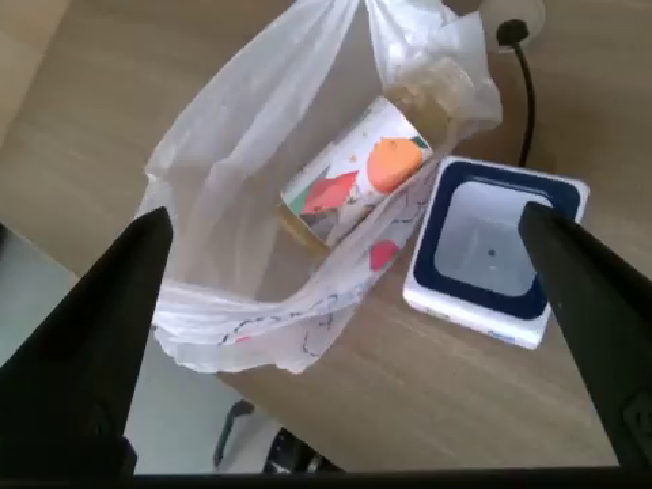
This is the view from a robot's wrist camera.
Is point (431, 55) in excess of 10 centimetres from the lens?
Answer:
Yes
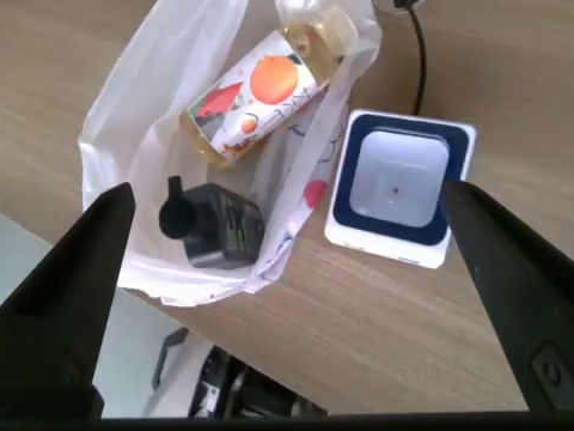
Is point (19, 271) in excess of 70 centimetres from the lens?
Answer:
Yes
